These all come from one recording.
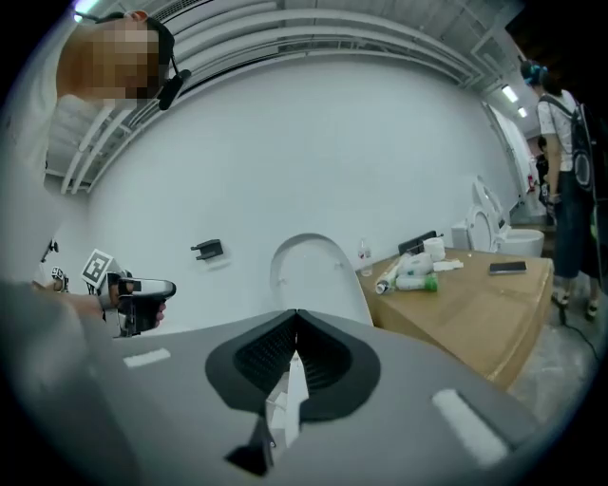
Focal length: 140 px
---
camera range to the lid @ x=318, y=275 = 59.2cm.
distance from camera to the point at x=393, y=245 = 83.7cm.
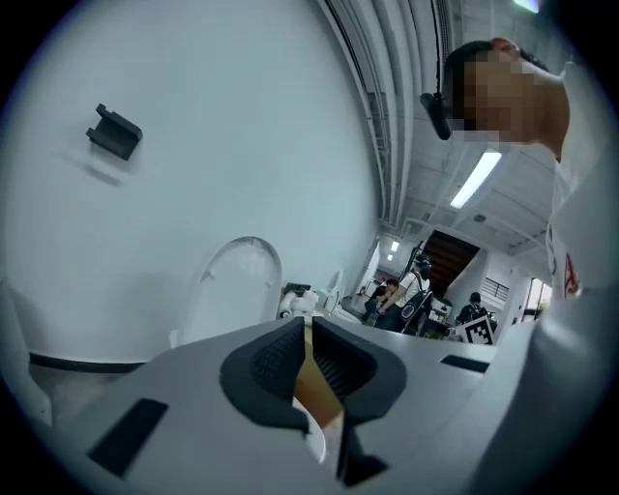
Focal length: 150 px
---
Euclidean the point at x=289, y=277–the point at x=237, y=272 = 71.4cm.
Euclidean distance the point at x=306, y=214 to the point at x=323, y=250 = 54.0cm.
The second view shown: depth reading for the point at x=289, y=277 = 117.5cm.
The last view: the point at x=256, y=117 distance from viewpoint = 51.3cm.
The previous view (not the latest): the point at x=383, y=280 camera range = 52.8cm.
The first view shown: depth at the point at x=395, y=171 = 82.0cm.
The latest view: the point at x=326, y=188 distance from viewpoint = 116.3cm.
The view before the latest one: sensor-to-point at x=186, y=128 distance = 79.4cm.
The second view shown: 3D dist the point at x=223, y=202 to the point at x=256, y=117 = 42.2cm.
